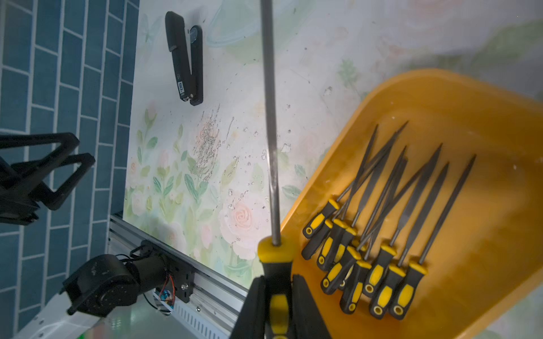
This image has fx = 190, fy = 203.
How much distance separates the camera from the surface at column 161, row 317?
436 millimeters.
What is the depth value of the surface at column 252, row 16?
335 millimeters.
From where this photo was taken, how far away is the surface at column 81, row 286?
299 millimeters.
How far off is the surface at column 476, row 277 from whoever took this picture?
172 millimeters.
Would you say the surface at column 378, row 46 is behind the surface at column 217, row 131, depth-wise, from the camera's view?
No.
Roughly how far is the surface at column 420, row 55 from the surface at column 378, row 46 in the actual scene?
47 millimeters.
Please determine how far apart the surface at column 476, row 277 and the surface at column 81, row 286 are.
508 millimeters.
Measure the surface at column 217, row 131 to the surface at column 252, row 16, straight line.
198 millimeters.
